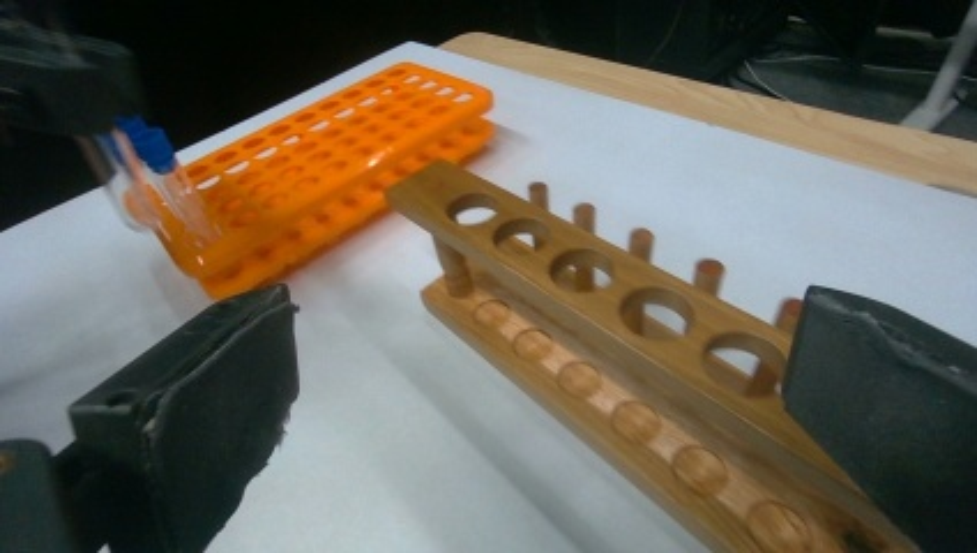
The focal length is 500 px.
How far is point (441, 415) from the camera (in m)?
0.242
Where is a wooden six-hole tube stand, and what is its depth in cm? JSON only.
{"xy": [611, 337], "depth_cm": 15.6}
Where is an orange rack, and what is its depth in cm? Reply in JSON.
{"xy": [293, 183], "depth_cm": 32.7}
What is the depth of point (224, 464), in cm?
6.7
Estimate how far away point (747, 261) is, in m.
0.280
